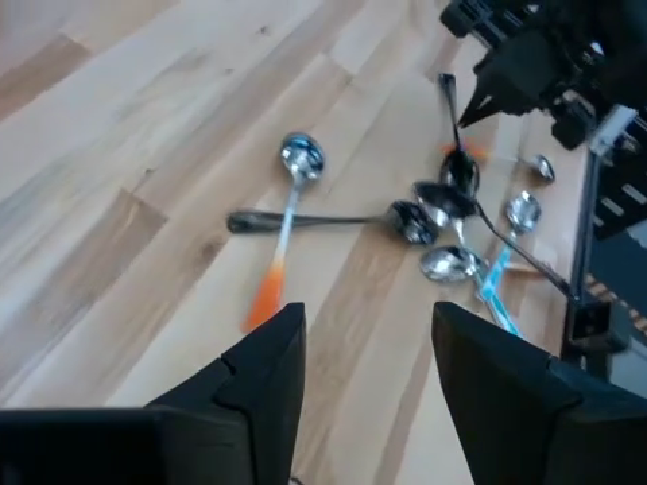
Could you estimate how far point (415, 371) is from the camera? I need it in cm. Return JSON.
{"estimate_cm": 35.1}
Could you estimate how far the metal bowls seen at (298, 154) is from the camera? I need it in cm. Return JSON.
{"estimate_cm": 38.8}
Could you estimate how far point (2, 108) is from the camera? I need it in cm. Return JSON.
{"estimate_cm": 30.9}
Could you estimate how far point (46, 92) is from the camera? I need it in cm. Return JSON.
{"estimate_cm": 32.7}
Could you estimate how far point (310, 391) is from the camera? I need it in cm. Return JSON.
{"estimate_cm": 31.1}
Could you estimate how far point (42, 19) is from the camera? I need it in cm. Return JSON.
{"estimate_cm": 35.1}
